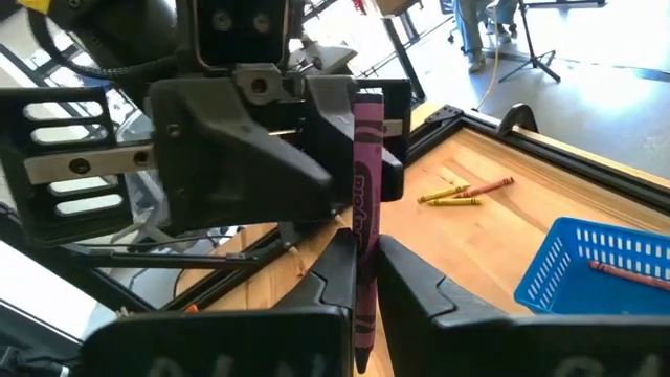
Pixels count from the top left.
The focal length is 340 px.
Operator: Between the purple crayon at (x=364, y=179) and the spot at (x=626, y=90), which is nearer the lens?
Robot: the purple crayon at (x=364, y=179)
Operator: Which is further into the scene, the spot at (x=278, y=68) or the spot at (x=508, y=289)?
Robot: the spot at (x=508, y=289)
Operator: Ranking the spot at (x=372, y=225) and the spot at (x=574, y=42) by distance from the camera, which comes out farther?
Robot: the spot at (x=574, y=42)
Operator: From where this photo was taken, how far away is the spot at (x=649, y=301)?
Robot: 319 millimeters
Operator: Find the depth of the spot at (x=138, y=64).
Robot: 184 millimeters
